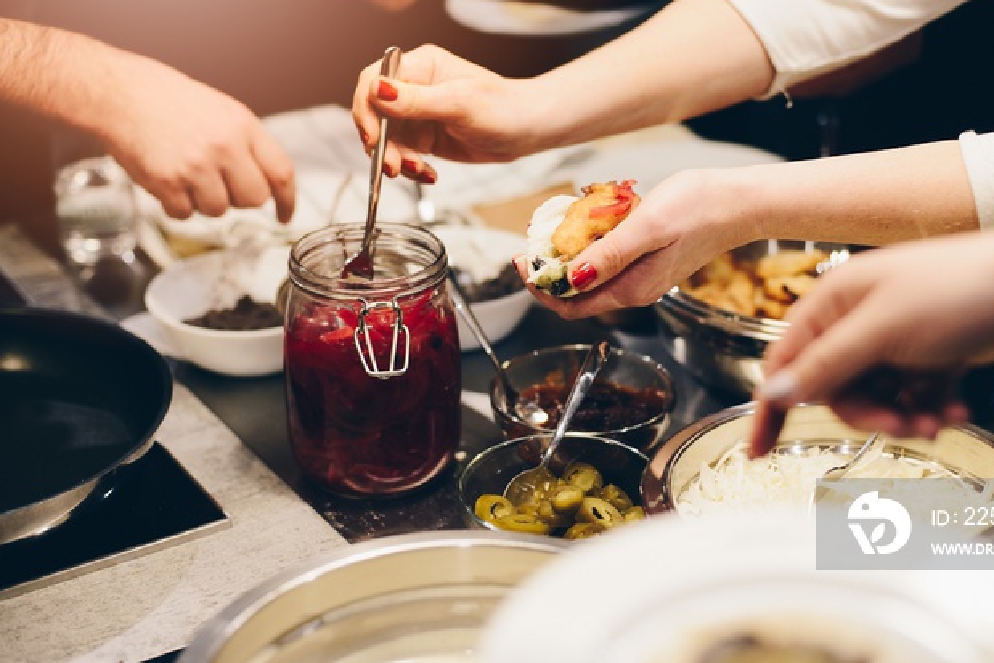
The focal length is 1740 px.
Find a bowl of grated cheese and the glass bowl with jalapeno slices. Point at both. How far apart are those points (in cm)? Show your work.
Bowl of grated cheese: at (827, 445), depth ~ 109.8 cm
Glass bowl with jalapeno slices: at (561, 498), depth ~ 101.2 cm
Offset across the image ~ 17.0 cm
Depth offset = 109.8 - 101.2 = 8.6 cm
Total distance = sqrt(offset across the image**2 + depth offset**2) = sqrt(17.0**2 + 8.6**2) = 19.1 cm
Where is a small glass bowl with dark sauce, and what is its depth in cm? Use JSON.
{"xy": [606, 402], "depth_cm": 113.3}
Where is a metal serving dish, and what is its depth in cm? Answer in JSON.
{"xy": [837, 435], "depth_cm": 110.1}
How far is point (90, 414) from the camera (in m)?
1.12
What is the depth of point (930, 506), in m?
1.04
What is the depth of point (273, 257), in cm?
129.6
